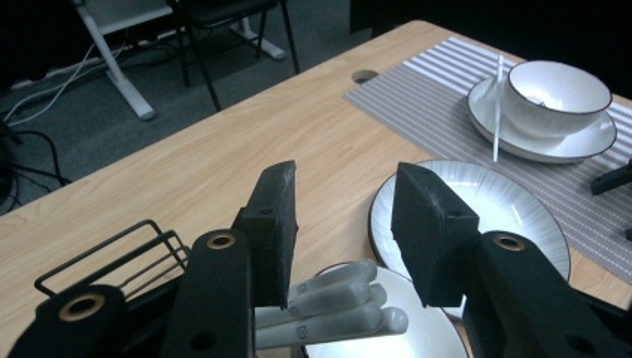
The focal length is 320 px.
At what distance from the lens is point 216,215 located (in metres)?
0.37

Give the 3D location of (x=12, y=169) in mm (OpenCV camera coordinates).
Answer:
(-1200, -42, 1271)

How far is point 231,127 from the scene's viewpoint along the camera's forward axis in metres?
0.47

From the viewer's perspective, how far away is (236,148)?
1.460 feet

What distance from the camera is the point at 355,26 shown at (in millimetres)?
1574

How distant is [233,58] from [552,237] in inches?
69.92

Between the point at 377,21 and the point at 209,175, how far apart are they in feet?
4.66

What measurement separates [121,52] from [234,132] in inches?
69.10

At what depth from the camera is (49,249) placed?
0.35 metres

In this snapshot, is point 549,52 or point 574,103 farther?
point 549,52

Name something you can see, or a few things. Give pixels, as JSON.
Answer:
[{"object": "wire rack", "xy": [112, 252]}]

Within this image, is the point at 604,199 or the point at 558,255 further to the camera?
the point at 604,199

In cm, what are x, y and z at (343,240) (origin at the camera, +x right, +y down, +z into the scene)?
(2.9, 6.5, 34.7)

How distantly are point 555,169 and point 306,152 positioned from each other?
31.6 centimetres

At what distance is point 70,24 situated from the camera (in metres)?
1.61

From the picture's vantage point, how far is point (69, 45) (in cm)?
165.5

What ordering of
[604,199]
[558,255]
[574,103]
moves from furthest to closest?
[574,103] > [604,199] > [558,255]

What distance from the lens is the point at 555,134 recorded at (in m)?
0.39
